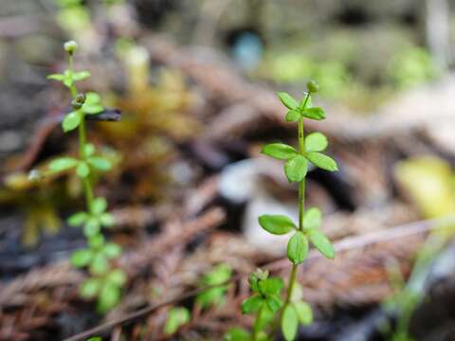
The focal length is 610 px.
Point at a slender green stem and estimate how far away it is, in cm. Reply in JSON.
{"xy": [300, 204], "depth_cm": 15.9}
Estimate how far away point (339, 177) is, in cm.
27.1
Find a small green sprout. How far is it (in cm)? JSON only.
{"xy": [95, 206], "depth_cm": 19.3}
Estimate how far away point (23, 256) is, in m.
0.23
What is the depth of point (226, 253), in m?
0.22
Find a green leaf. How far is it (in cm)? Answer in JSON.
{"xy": [276, 224], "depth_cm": 16.4}
